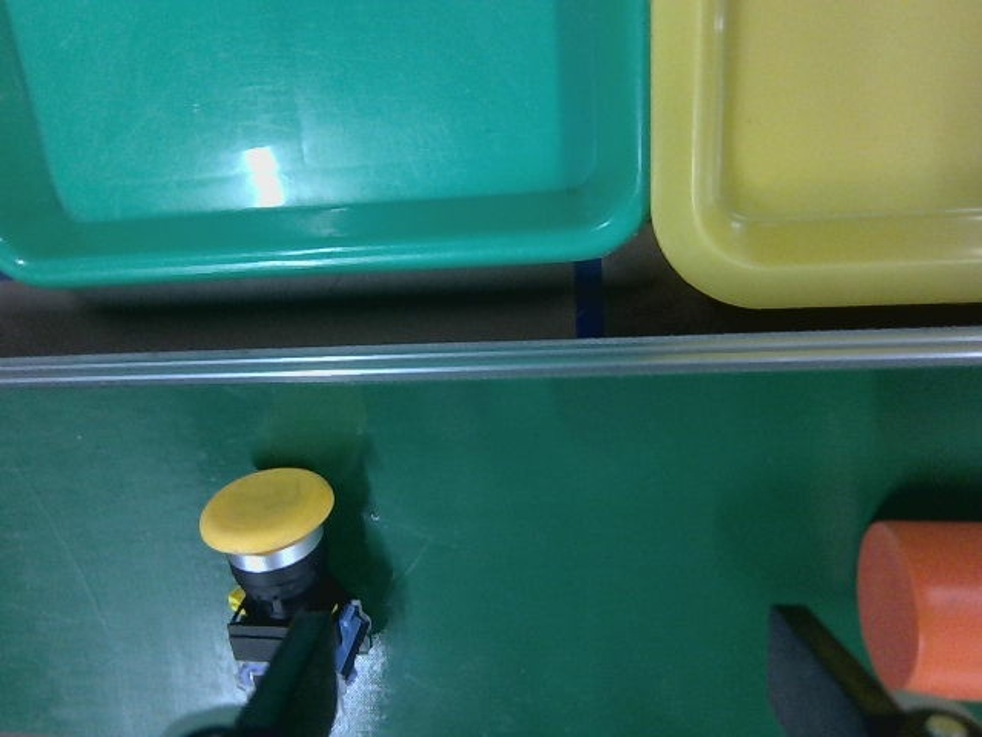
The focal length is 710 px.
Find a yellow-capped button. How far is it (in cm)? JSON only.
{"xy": [267, 510], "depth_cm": 21.1}
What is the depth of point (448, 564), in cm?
23.1
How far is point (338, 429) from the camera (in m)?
0.220
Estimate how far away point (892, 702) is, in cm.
11.1
